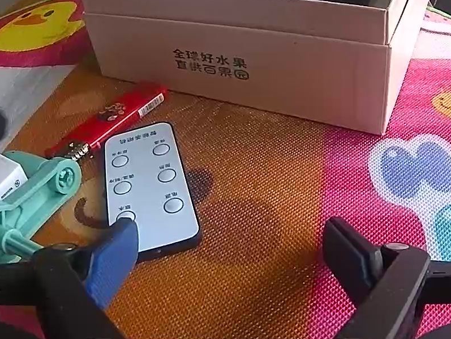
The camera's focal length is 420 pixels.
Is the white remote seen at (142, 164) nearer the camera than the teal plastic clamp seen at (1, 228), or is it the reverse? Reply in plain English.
Between the white remote seen at (142, 164) and the teal plastic clamp seen at (1, 228), the one more in the foreground is the teal plastic clamp.

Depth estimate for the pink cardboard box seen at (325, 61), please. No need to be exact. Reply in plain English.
From the viewpoint of this photo, the pink cardboard box seen at (325, 61) is 19 centimeters away.

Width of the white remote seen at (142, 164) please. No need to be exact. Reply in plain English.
The width across the white remote seen at (142, 164) works out to 4 centimeters.

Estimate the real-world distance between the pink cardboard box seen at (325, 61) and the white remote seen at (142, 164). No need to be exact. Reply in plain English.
Between the pink cardboard box seen at (325, 61) and the white remote seen at (142, 164), the distance is 10 centimeters.

